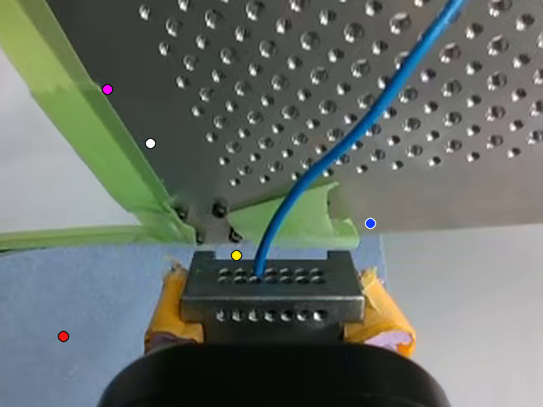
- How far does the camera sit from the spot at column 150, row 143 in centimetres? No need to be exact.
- 31 centimetres
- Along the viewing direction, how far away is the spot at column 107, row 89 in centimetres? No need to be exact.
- 28 centimetres
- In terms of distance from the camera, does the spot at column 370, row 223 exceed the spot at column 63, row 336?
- nope
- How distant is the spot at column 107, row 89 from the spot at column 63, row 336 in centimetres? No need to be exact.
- 33 centimetres
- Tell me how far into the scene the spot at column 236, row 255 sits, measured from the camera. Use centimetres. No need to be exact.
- 41 centimetres
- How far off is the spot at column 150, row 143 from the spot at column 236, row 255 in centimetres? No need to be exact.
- 13 centimetres
